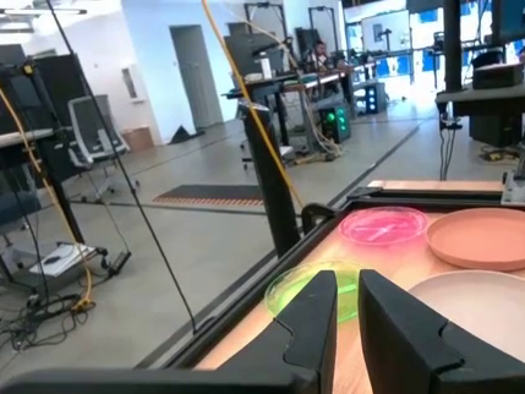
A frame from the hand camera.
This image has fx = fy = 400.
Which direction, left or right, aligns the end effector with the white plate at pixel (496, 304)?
right

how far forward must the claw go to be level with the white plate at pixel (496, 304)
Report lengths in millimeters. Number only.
317

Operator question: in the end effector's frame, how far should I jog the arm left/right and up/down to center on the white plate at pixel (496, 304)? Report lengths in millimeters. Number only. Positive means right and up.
[212, -196]

